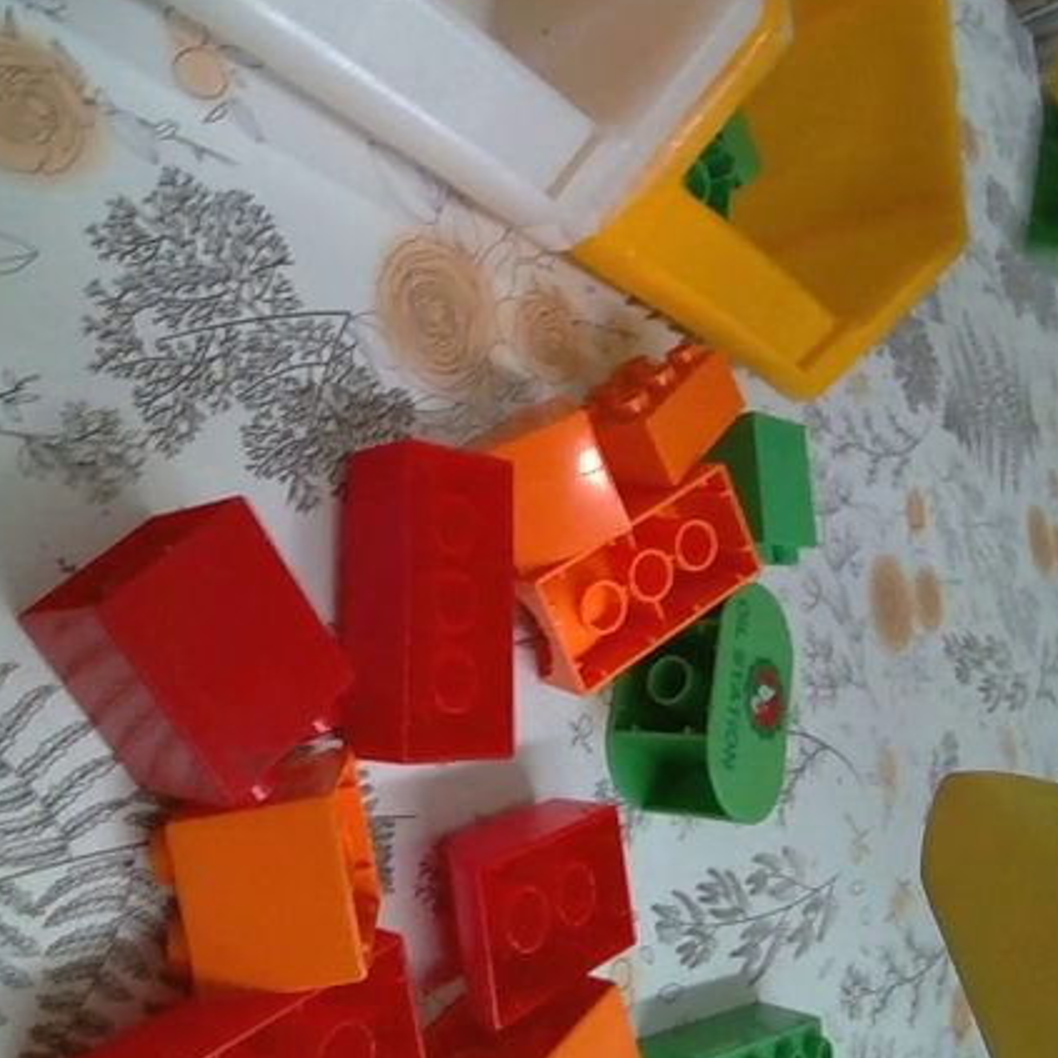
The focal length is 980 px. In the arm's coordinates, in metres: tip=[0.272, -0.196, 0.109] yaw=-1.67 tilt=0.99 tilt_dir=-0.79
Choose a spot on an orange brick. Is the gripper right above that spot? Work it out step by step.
Orange brick: pixel (278, 891)
Where the gripper would land: (43, 781)
Error right in the image ~ 0.031 m
Error up in the image ~ -0.018 m
Image right, in the arm's axes = (cos(yaw), sin(yaw)) = (cos(-1.67), sin(-1.67)) = (-0.099, -0.995)
Image up, in the arm's axes = (-sin(yaw), cos(yaw)) = (0.995, -0.099)
Move = error right * image right + error up * image up = 0.031 * (-0.099, -0.995) + (-0.018) * (0.995, -0.099) = (-0.021, -0.029) m
New position = tip + move = (0.272, -0.196) + (-0.021, -0.029) = (0.251, -0.225) m
Distance to move = sqrt((-0.021)**2 + (-0.029)**2) = 0.036 m
Lined up (within 0.02 m)? 0.036 >= 0.02, so no
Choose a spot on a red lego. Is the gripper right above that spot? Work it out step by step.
Red lego: pixel (428, 541)
Where the gripper would land: (43, 781)
Error right in the image ~ 0.066 m
Error up in the image ~ 0.045 m
Image right, in the arm's axes = (cos(yaw), sin(yaw)) = (cos(-1.67), sin(-1.67)) = (-0.099, -0.995)
Image up, in the arm's axes = (-sin(yaw), cos(yaw)) = (0.995, -0.099)
Move = error right * image right + error up * image up = 0.066 * (-0.099, -0.995) + 0.045 * (0.995, -0.099) = (0.038, -0.070) m
New position = tip + move = (0.272, -0.196) + (0.038, -0.070) = (0.310, -0.266) m
Distance to move = sqrt(0.038**2 + (-0.070)**2) = 0.080 m
Lined up (within 0.02 m)? 0.080 >= 0.02, so no
